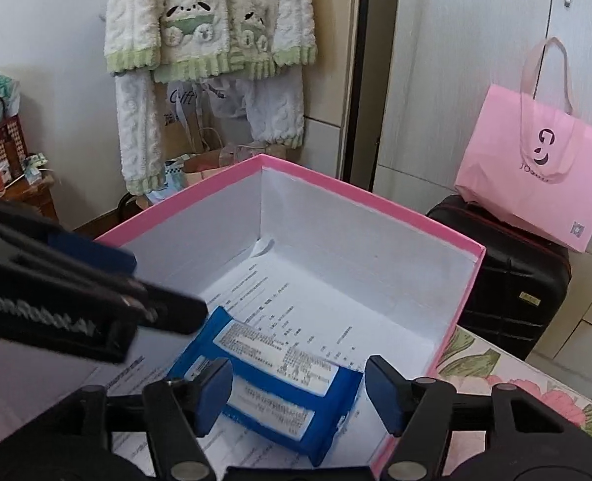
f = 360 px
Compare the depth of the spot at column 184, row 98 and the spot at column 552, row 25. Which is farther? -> spot at column 184, row 98
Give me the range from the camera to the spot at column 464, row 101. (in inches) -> 29.1
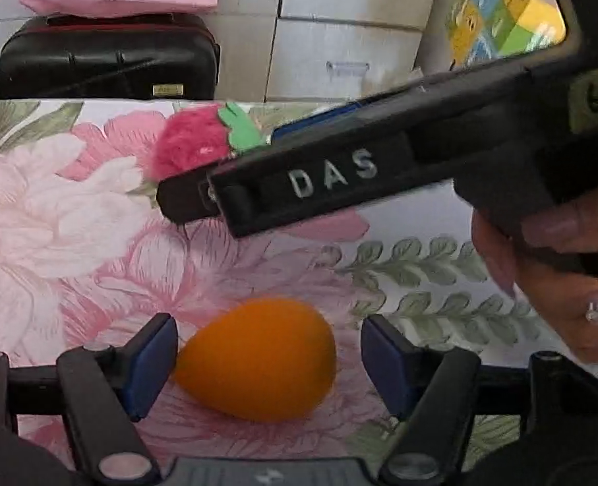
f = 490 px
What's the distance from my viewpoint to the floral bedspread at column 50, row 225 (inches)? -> 7.8
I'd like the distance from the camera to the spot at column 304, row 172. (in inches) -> 4.2
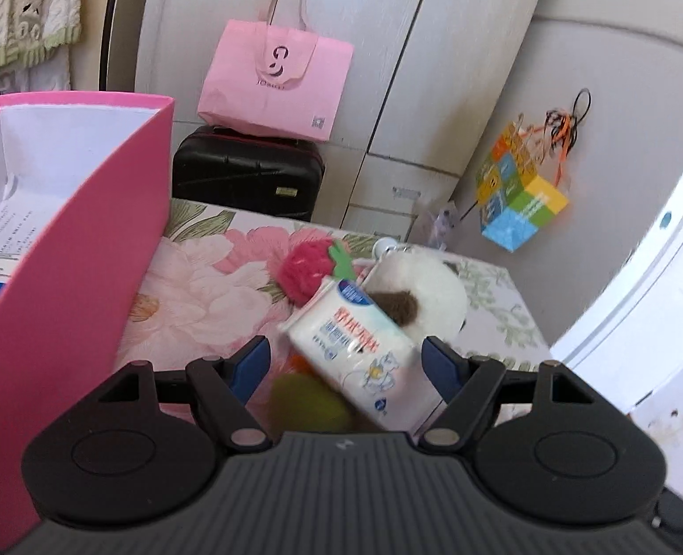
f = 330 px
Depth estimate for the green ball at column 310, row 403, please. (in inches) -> 5.9
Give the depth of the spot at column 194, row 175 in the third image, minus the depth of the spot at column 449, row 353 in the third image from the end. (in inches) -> 14.3
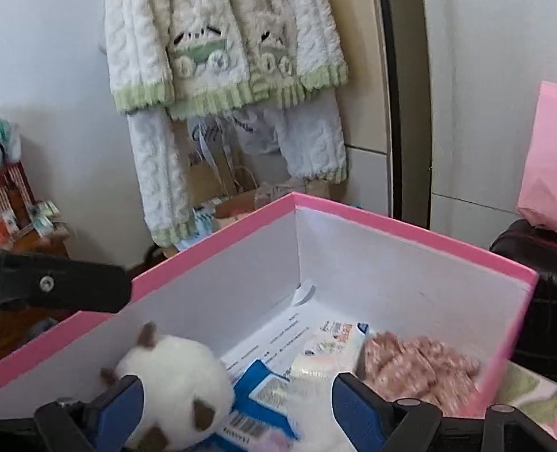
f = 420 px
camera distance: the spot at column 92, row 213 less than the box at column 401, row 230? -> nope
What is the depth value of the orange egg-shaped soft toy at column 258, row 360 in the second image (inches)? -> 5.0
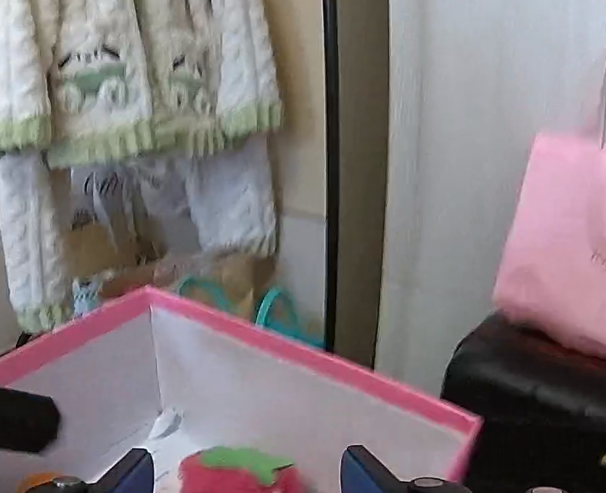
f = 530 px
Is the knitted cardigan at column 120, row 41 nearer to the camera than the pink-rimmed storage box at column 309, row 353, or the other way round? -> pink-rimmed storage box
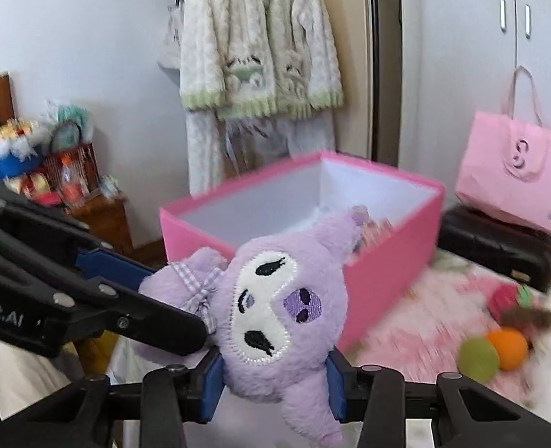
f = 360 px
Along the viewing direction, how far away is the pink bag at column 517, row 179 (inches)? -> 30.1
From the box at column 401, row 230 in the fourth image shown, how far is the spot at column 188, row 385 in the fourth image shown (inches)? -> 6.8
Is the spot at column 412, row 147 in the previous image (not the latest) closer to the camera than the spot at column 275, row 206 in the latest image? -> nope
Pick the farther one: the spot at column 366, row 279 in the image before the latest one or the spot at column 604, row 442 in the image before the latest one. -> spot at column 366, row 279 in the image before the latest one
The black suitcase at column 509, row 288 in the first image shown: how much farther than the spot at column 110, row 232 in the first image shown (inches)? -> 16.7
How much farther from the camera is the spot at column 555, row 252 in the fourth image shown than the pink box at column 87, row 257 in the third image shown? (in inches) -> 20.8
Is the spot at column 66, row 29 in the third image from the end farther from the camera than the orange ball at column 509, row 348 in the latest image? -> yep
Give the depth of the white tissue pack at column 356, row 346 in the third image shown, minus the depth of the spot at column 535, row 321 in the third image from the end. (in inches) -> -19.2
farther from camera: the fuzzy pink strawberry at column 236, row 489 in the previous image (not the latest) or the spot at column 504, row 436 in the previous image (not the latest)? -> spot at column 504, row 436 in the previous image (not the latest)
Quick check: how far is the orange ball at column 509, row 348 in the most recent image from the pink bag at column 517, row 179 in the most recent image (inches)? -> 26.4
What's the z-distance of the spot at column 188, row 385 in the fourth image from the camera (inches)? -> 9.0
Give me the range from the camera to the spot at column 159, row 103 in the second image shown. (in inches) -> 11.2
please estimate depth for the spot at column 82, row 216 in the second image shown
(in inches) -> 8.1
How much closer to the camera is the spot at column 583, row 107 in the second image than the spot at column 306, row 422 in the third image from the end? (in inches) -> 4.7
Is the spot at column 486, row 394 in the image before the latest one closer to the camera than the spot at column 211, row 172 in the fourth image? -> yep
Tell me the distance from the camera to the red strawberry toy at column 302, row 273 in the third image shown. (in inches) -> 8.6
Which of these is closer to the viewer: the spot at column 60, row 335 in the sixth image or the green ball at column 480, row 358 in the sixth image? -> spot at column 60, row 335 in the sixth image
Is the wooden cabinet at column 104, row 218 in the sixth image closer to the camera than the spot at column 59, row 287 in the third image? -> nope
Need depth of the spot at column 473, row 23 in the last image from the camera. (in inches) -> 31.2
